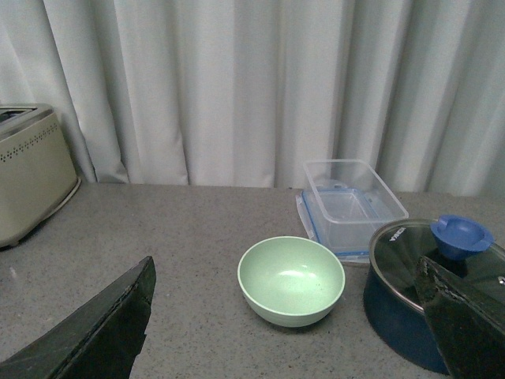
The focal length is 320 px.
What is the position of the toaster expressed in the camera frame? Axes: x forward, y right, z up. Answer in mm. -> [561, -384, 25]
